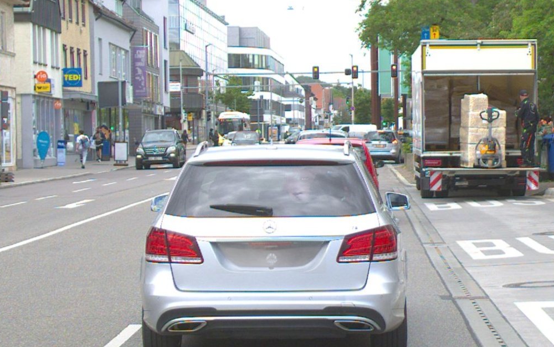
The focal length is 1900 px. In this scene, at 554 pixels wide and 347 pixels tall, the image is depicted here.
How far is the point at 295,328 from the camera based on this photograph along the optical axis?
11813 mm

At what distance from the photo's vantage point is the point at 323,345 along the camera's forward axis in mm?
12140

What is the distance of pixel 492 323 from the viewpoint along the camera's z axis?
15.3m

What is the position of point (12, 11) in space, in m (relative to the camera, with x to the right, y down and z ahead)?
(-10.23, -6.22, 73.53)

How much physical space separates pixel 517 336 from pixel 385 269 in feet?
9.38

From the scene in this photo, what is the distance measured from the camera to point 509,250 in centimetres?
2412

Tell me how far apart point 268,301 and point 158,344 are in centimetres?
117

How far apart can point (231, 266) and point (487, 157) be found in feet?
93.7

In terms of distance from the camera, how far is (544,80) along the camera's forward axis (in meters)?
48.7

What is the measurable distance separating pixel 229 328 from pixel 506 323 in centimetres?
412

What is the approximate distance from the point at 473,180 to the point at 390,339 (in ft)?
97.6

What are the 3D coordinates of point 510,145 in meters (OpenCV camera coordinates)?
(4.92, -0.58, 39.89)

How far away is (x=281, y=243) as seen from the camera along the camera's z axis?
39.1 ft

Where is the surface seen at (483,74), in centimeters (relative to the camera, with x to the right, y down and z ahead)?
(517, -246, 4755)

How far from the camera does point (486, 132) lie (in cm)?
4011

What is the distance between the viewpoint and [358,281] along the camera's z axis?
11.9m

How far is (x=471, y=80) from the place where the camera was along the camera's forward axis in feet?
156

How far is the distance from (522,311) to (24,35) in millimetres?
61777
